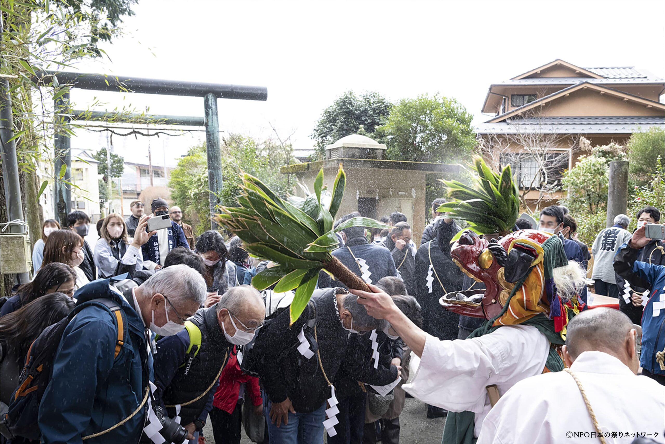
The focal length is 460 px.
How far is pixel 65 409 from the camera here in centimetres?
209

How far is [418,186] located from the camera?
1192cm

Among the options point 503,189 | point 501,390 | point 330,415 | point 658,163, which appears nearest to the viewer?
point 501,390

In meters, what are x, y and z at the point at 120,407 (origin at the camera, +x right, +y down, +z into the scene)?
(-1.07, 0.94, 2.31)

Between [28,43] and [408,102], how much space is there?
12585 mm

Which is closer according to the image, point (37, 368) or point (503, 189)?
point (37, 368)

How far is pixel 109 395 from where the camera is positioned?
7.54 ft

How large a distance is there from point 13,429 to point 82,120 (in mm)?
3062

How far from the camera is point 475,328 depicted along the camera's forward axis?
4547mm

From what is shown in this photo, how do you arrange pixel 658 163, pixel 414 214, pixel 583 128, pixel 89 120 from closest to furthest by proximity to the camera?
pixel 89 120
pixel 414 214
pixel 658 163
pixel 583 128

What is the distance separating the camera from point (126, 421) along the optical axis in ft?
7.66

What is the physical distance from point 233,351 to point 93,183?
37518 millimetres

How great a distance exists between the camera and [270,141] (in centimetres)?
2025

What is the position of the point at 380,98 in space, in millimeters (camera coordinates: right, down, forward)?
(1803, -4627, 17094)

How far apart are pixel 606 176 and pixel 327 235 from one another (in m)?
14.7

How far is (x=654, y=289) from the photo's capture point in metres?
4.28

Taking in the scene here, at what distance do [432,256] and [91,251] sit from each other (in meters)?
4.16

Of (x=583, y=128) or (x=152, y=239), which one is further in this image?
(x=583, y=128)

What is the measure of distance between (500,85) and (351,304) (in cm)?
2217

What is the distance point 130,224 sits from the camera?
22.4ft

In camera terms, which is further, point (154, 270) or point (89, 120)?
point (154, 270)

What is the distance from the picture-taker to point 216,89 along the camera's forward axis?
24.3 feet

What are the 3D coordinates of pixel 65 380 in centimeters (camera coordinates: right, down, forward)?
(-123, 72, 210)
